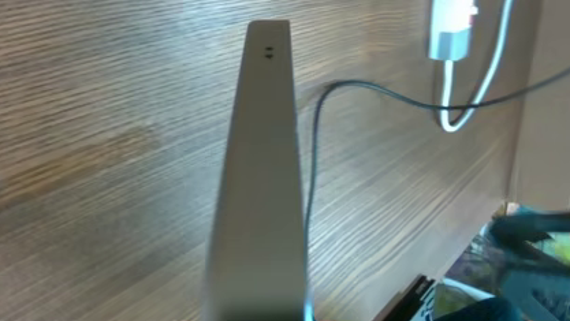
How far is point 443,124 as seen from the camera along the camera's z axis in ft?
1.79

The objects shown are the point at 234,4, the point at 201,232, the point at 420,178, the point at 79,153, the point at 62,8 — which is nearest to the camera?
the point at 62,8

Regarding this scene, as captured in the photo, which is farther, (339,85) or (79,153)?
(339,85)

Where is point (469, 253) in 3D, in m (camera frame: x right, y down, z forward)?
(0.332, 0.168, 0.801)

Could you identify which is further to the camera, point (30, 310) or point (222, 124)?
point (222, 124)

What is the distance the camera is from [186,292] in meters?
0.29

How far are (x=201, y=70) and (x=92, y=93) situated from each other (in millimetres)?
67

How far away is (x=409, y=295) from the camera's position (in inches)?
23.87

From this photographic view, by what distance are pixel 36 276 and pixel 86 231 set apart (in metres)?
0.03

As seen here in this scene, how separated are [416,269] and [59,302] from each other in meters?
0.50

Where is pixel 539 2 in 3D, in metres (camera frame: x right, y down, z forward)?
(0.421, -0.263, 0.749)

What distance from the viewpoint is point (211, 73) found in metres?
0.26

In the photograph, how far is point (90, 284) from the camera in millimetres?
235

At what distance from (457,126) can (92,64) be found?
19.08 inches

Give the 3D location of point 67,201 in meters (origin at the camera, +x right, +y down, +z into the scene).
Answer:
(-0.108, 0.020, 0.215)

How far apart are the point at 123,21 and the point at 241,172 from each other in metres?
0.17

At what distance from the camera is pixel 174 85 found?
0.810ft

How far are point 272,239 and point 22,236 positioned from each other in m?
0.18

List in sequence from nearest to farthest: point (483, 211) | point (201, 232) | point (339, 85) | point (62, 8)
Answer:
point (62, 8), point (201, 232), point (339, 85), point (483, 211)

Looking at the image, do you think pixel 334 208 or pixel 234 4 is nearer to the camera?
pixel 234 4

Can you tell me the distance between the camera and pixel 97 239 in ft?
0.76

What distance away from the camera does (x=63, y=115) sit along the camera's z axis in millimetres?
204

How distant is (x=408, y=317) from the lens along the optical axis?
0.57 meters
